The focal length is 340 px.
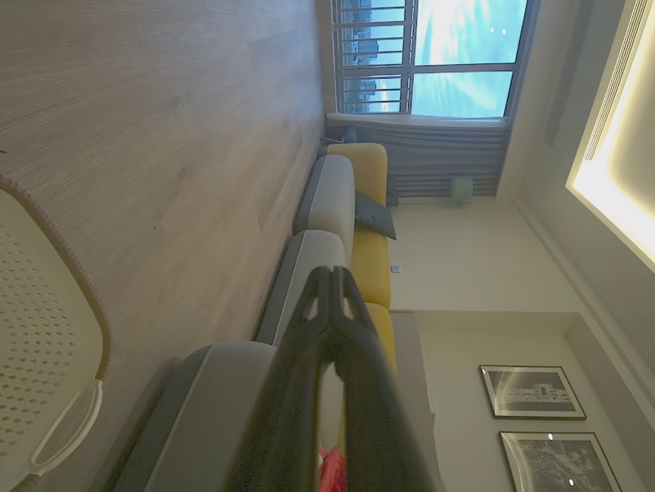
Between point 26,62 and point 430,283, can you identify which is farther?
point 430,283

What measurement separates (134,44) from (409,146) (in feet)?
11.74

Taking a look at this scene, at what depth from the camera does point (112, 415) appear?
66.3 cm

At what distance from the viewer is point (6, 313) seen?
16.71 inches

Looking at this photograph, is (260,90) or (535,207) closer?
(260,90)

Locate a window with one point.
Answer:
(451,61)

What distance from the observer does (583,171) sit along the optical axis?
10.225 ft

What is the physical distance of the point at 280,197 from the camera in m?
1.93

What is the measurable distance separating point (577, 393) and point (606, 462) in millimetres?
486

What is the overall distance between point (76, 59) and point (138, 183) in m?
0.25

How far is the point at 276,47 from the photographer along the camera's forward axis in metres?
1.81

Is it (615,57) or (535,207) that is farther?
(535,207)

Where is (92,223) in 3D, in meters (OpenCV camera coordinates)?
(-0.429, -0.042, 0.613)

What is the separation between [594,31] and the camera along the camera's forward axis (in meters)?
2.90

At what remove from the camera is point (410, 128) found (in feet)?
12.43

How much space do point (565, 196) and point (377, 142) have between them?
209.5cm

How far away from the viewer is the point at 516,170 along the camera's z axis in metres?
3.87

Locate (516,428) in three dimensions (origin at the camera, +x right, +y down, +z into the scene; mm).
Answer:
(1302, 1256, 2248)
